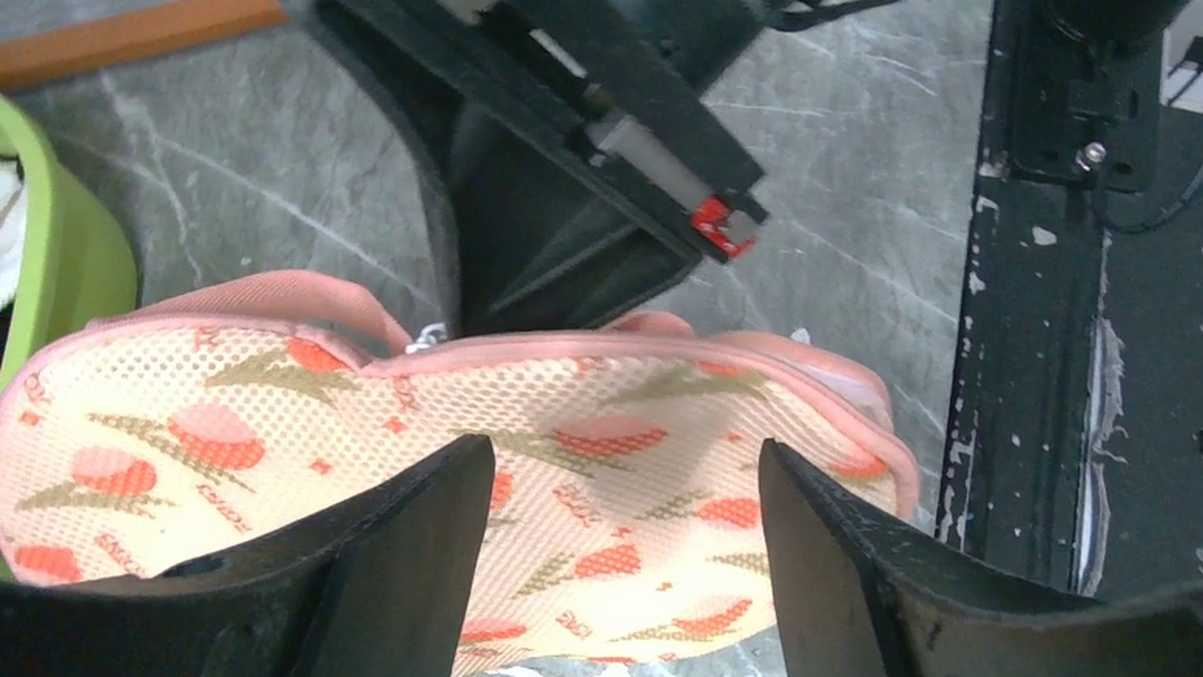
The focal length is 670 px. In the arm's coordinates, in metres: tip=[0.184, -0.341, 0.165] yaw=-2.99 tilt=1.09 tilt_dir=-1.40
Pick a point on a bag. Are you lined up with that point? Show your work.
Bag: pixel (205, 417)
Spot straight below the gripper: (632, 461)
Offset right in the picture ≈ -0.117 m
Offset up in the picture ≈ 0.011 m
Picture right, in the arm's axes = (cos(yaw), sin(yaw)) = (cos(-2.99), sin(-2.99)) = (-0.989, -0.151)
Picture up, in the arm's axes = (-sin(yaw), cos(yaw)) = (0.151, -0.989)
Move = offset right * picture right + offset up * picture up = -0.117 * (-0.989, -0.151) + 0.011 * (0.151, -0.989) = (0.117, 0.007) m
Goal = tip + move = (0.184, -0.341) + (0.117, 0.007) = (0.301, -0.334) m
Distance to move = sqrt(0.117^2 + 0.007^2) = 0.117 m
Lined up (within 0.02 m)? 0.117 >= 0.02, so no
